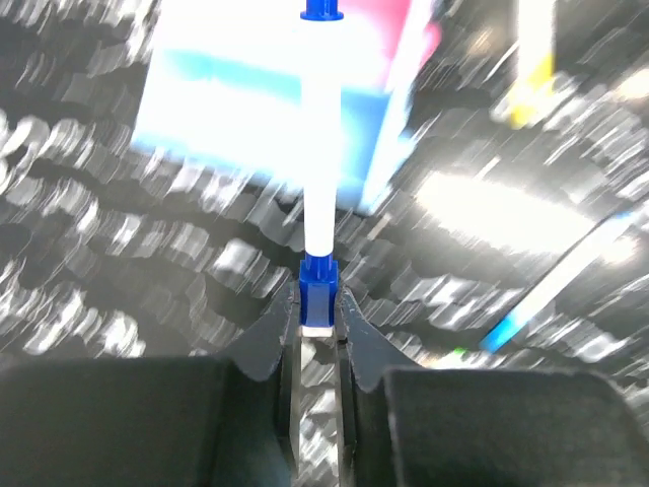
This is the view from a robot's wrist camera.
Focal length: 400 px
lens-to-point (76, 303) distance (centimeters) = 34.9
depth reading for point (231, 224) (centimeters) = 33.1
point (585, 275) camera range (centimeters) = 29.3
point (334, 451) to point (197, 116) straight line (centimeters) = 29.8
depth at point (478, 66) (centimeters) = 30.7
